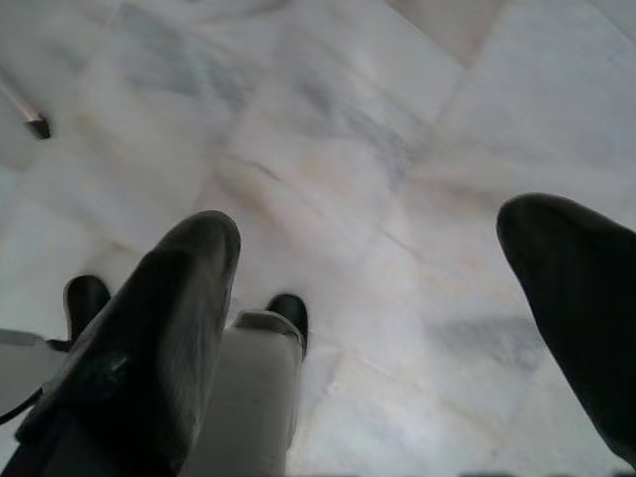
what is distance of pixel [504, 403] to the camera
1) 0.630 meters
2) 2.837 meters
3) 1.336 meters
1) 0.630 meters
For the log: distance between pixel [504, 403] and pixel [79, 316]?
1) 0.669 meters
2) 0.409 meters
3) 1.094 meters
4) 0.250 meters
1) 0.669 meters
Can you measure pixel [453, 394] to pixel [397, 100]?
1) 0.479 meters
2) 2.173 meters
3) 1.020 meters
1) 0.479 meters
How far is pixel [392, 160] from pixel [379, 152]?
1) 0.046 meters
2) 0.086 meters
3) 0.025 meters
3) 0.025 meters
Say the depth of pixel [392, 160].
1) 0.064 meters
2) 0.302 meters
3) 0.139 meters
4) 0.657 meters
4) 0.657 meters
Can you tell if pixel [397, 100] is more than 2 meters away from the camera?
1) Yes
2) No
2) No
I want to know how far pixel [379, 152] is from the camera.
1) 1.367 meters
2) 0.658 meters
2) 0.658 meters
